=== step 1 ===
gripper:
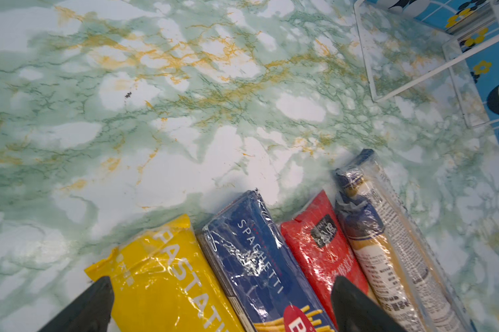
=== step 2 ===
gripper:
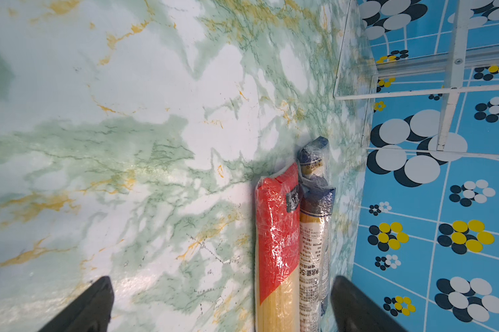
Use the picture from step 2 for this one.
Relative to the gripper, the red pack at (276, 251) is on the right.
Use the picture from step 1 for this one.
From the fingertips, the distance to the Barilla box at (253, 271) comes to 119 mm.
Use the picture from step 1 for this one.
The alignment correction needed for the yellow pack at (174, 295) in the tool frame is 36 mm to the left and 86 mm down.
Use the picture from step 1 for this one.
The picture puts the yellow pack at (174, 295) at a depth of 181 mm.
